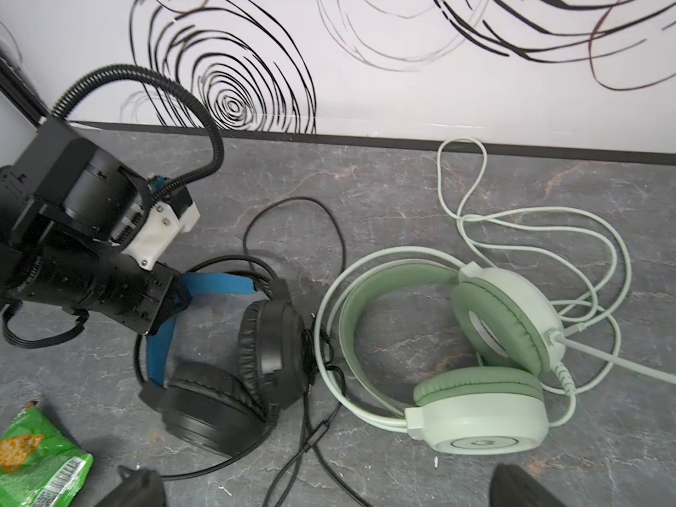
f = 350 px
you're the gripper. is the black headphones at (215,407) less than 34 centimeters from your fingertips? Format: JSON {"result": true}
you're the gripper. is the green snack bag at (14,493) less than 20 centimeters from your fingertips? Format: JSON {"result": false}
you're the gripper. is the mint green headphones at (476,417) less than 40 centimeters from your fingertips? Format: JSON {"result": true}
